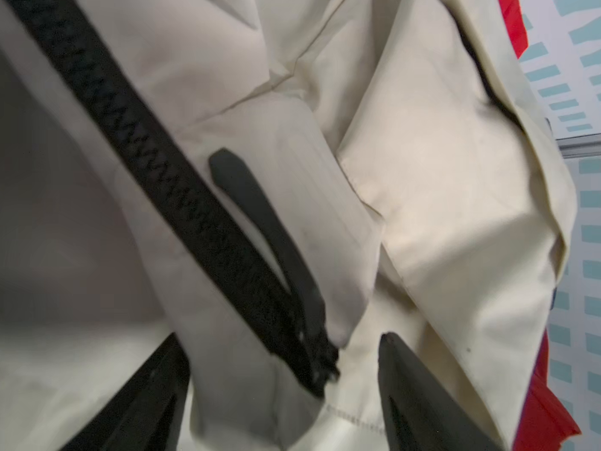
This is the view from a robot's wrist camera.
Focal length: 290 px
the zipper at (54, 5) alignment move from the gripper axis (cm) = left 4.9 and up 9.3
the zipper at (54, 5) approach-axis distance ahead of gripper (cm) = 0.9
